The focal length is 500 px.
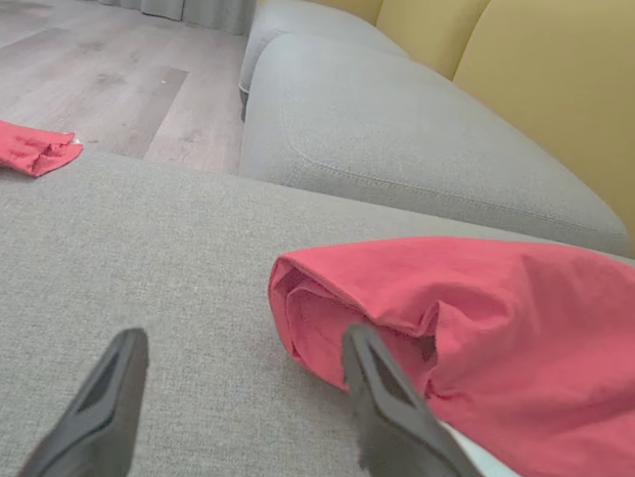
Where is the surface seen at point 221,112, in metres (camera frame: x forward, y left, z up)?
(1.937, 0.368, 0.479)

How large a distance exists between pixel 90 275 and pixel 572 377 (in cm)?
25.3

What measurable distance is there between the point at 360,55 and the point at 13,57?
1388mm

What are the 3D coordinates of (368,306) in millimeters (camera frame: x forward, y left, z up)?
(219, -22, -30)

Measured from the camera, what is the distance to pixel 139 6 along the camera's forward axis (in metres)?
3.525

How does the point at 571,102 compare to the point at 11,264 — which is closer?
the point at 11,264

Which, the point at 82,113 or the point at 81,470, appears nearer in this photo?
the point at 81,470

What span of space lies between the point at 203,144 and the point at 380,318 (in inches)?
57.82

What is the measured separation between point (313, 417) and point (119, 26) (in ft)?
10.468

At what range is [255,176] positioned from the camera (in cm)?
79.4

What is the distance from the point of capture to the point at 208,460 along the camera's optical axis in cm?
19.5

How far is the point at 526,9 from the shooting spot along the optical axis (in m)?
1.411

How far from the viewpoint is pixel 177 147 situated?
59.22 inches

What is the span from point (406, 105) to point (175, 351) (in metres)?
0.843

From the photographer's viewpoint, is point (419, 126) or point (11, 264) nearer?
point (11, 264)

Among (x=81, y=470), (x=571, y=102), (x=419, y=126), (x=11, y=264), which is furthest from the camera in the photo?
(x=571, y=102)

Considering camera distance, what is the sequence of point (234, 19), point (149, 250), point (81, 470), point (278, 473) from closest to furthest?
point (81, 470), point (278, 473), point (149, 250), point (234, 19)

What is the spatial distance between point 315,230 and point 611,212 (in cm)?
66.0

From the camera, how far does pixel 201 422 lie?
20.9cm

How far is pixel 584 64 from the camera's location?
3.674ft

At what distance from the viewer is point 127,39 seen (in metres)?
2.625

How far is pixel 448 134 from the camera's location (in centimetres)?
88.0

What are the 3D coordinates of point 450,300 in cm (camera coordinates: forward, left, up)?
(21.9, -5.5, -2.7)
